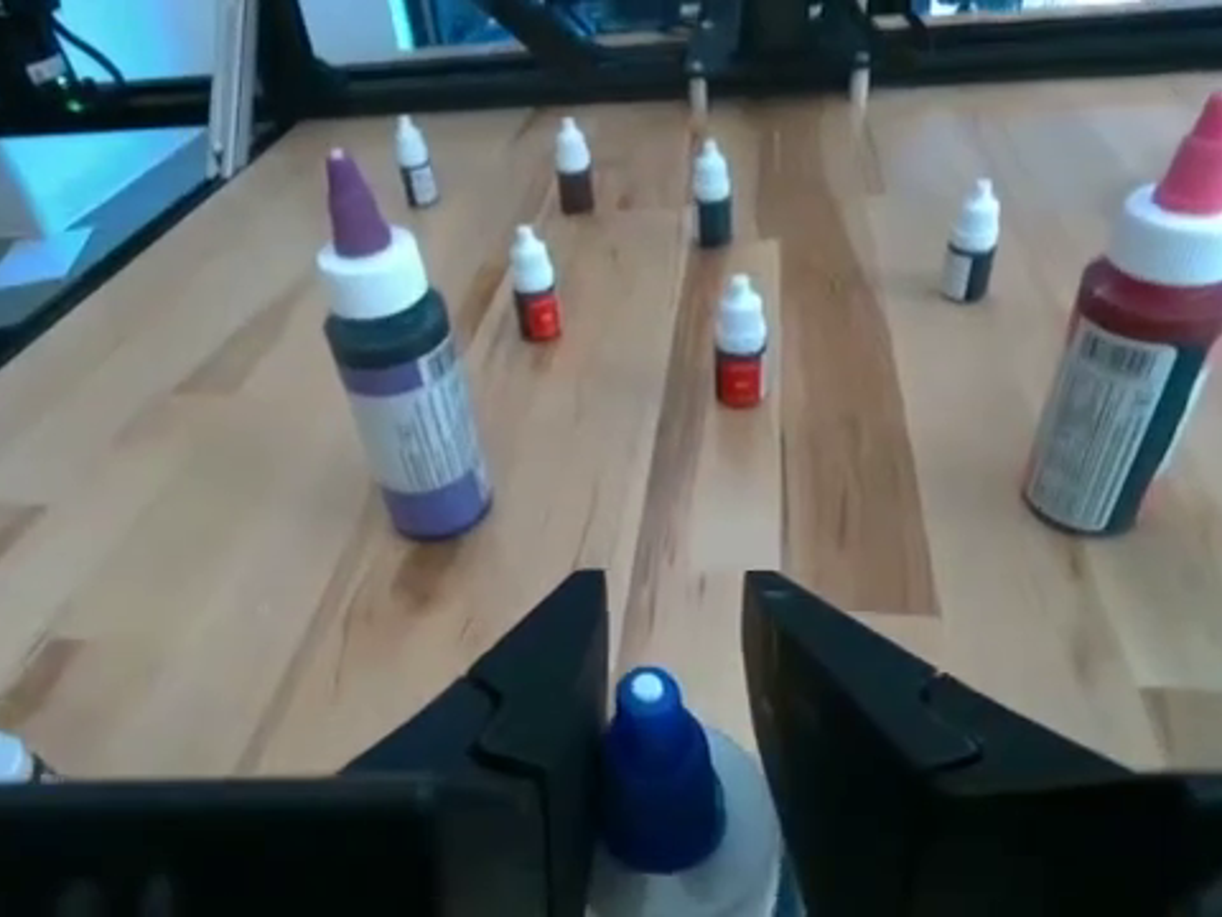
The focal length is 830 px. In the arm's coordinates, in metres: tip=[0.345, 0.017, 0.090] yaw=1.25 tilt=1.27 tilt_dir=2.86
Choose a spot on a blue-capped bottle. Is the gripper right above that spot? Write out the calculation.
Blue-capped bottle: pixel (688, 852)
Where the gripper would land: below the picture
Error right in the picture ≈ -0.003 m
Error up in the picture ≈ -0.034 m (as if seen from straight overhead; perspective puts the point's pixel above the landing spot)
Picture right, in the arm's axes = (cos(yaw), sin(yaw)) = (cos(1.25), sin(1.25)) = (0.315, 0.949)
Picture up, in the arm's axes = (-sin(yaw), cos(yaw)) = (-0.949, 0.315)
Move = error right × picture right + error up × picture up = -0.003 × (0.315, 0.949) + (-0.034) × (-0.949, 0.315) = (0.031, -0.014) m
Target = tip + move = (0.345, 0.017) + (0.031, -0.014) = (0.376, 0.003) m
Length of the move = √(0.031² + (-0.014)²) = 0.034 m
Lined up (within 0.02 m)? 0.034 ≥ 0.02, so no
